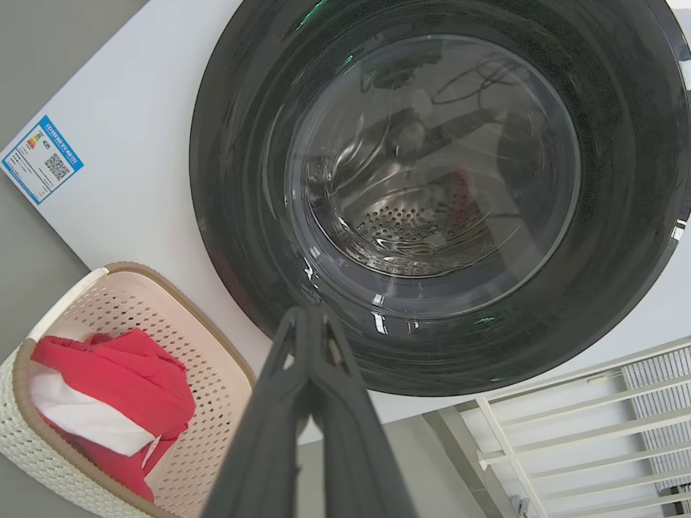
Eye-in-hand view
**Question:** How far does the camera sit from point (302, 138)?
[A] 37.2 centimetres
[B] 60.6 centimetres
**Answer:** A

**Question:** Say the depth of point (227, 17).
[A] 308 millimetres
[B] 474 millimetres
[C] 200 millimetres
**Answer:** A

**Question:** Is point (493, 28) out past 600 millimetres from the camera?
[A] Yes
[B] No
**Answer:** B

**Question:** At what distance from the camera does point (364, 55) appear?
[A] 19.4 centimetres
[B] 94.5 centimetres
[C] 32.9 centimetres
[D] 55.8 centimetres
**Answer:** C

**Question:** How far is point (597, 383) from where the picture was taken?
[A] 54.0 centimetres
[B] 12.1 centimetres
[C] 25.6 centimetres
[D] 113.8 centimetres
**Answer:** D

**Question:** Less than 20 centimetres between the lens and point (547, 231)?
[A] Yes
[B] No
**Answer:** B

